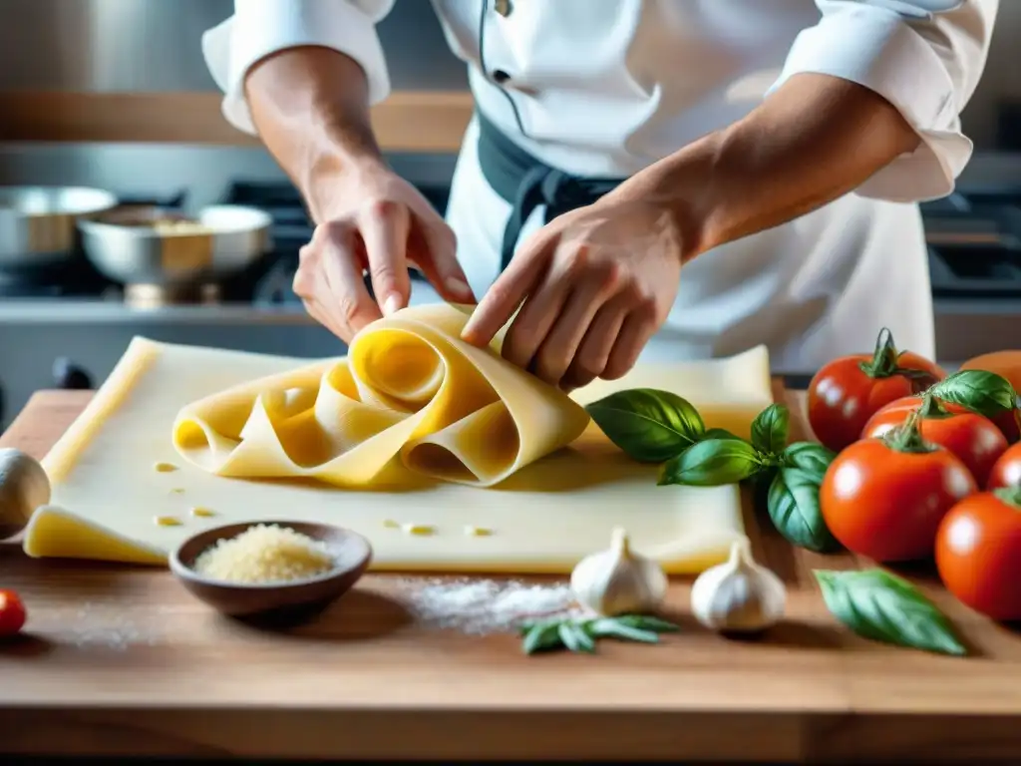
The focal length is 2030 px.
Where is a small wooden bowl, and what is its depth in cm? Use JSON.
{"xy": [275, 592], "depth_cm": 97.7}
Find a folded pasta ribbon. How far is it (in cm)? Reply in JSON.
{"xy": [384, 412], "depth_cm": 121.6}
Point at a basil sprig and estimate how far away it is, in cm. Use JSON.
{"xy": [591, 631], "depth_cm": 99.5}
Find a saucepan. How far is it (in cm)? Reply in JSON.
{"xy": [174, 244], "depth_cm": 176.3}
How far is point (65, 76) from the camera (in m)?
2.151
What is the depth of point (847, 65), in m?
1.273
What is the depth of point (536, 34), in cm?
143.8
